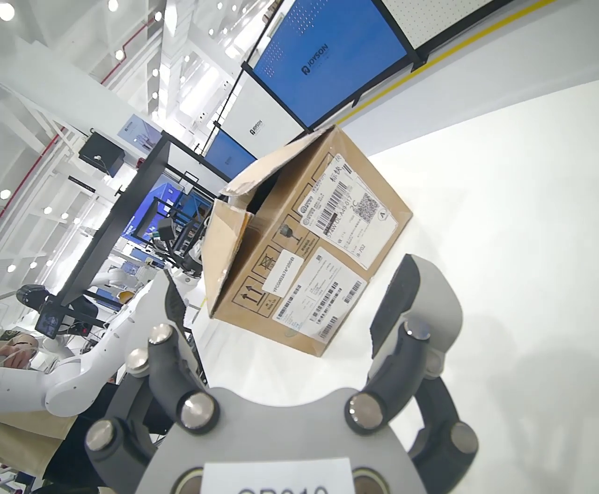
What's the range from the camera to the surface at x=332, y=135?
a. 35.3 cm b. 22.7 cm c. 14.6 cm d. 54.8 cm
b.
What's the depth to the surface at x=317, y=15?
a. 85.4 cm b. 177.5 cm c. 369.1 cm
b.
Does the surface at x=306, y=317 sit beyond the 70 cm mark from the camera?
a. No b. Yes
a.
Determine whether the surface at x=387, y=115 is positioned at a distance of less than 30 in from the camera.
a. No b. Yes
a.
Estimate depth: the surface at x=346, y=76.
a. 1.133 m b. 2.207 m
b.
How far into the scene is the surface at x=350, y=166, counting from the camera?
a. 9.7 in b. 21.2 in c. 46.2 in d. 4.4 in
a.
